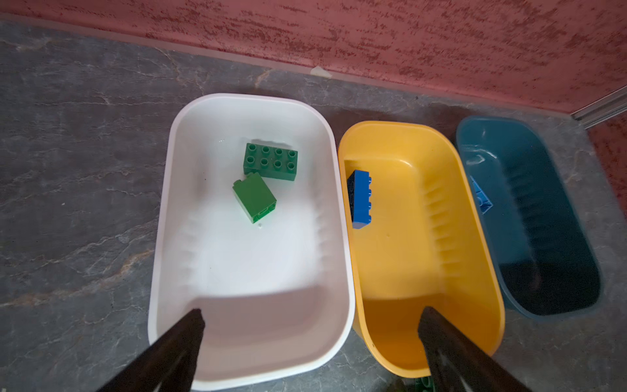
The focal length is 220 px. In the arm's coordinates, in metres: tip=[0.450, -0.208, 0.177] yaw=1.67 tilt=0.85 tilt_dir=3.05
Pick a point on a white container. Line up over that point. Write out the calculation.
White container: at (162, 210)
Where the gripper would land: (277, 299)
Gap right in the image: about -0.105 m
Gap up in the image: about 0.070 m
Image right, in the arm's axes = (cos(yaw), sin(yaw)) = (cos(1.67), sin(1.67)) = (-0.099, 0.995)
Image up, in the arm's axes = (-sin(yaw), cos(yaw)) = (-0.995, -0.099)
Move = gap right * image right + gap up * image up = -0.105 * (-0.099, 0.995) + 0.070 * (-0.995, -0.099) = (-0.059, -0.111) m
Target = tip + move = (0.450, -0.208) + (-0.059, -0.111) = (0.391, -0.319) m
Length of the move = sqrt((-0.059)^2 + (-0.111)^2) = 0.126 m
Lined up to begin with (within 0.02 m)? 0.126 >= 0.02, so no
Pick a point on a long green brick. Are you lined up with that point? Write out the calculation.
Long green brick: at (270, 160)
Where the gripper would land: (277, 299)
Gap right in the image: about -0.017 m
Gap up in the image: about 0.145 m
Image right, in the arm's axes = (cos(yaw), sin(yaw)) = (cos(1.67), sin(1.67)) = (-0.099, 0.995)
Image up, in the arm's axes = (-sin(yaw), cos(yaw)) = (-0.995, -0.099)
Move = gap right * image right + gap up * image up = -0.017 * (-0.099, 0.995) + 0.145 * (-0.995, -0.099) = (-0.143, -0.031) m
Target = tip + move = (0.450, -0.208) + (-0.143, -0.031) = (0.307, -0.239) m
Length of the move = sqrt((-0.143)^2 + (-0.031)^2) = 0.146 m
Lined up (within 0.02 m)? 0.146 >= 0.02, so no
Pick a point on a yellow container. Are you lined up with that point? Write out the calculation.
Yellow container: at (390, 127)
Where the gripper would land: (277, 299)
Gap right in the image: about 0.127 m
Gap up in the image: about 0.184 m
Image right, in the arm's axes = (cos(yaw), sin(yaw)) = (cos(1.67), sin(1.67)) = (-0.099, 0.995)
Image up, in the arm's axes = (-sin(yaw), cos(yaw)) = (-0.995, -0.099)
Move = gap right * image right + gap up * image up = 0.127 * (-0.099, 0.995) + 0.184 * (-0.995, -0.099) = (-0.196, 0.108) m
Target = tip + move = (0.450, -0.208) + (-0.196, 0.108) = (0.254, -0.100) m
Length of the move = sqrt((-0.196)^2 + 0.108^2) = 0.224 m
Lined up (within 0.02 m)? 0.224 >= 0.02, so no
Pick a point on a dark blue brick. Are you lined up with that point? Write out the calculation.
Dark blue brick: at (359, 198)
Where the gripper would land: (277, 299)
Gap right in the image: about 0.091 m
Gap up in the image: about 0.104 m
Image right, in the arm's axes = (cos(yaw), sin(yaw)) = (cos(1.67), sin(1.67)) = (-0.099, 0.995)
Image up, in the arm's axes = (-sin(yaw), cos(yaw)) = (-0.995, -0.099)
Move = gap right * image right + gap up * image up = 0.091 * (-0.099, 0.995) + 0.104 * (-0.995, -0.099) = (-0.112, 0.080) m
Target = tip + move = (0.450, -0.208) + (-0.112, 0.080) = (0.338, -0.128) m
Length of the move = sqrt((-0.112)^2 + 0.080^2) = 0.138 m
Lined up (within 0.02 m)? 0.138 >= 0.02, so no
